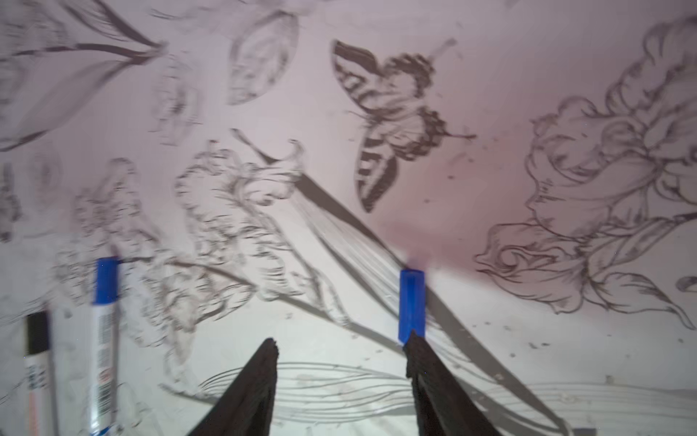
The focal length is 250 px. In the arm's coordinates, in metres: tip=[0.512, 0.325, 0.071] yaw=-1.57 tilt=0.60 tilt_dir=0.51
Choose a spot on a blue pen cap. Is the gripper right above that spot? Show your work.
Blue pen cap: pixel (412, 302)
Where the gripper would land: (367, 308)
Offset right in the image: about 0.026 m
Offset up in the image: about 0.007 m
Image right, in the arm's axes = (cos(yaw), sin(yaw)) = (cos(-1.57), sin(-1.57)) = (0.001, -1.000)
Image up, in the arm's axes = (-sin(yaw), cos(yaw)) = (1.000, 0.001)
Move = offset right * image right + offset up * image up = 0.026 * (0.001, -1.000) + 0.007 * (1.000, 0.001) = (0.007, -0.026) m
Goal = tip + move = (0.512, 0.325) + (0.007, -0.026) = (0.519, 0.299) m
Length of the move = sqrt(0.007^2 + (-0.026)^2) = 0.027 m
Lined up (within 0.02 m)? 0.027 >= 0.02, so no
